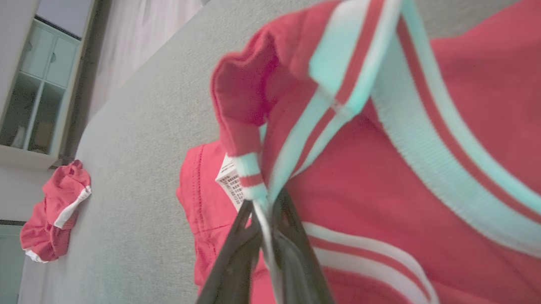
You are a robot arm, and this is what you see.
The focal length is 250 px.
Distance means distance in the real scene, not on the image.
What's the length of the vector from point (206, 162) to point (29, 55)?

approx. 226 centimeters

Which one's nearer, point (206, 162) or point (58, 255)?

point (206, 162)

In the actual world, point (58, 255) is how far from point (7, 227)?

approx. 185 centimeters

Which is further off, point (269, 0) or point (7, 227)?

point (7, 227)

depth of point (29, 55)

approx. 165 centimeters

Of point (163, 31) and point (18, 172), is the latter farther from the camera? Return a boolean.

true

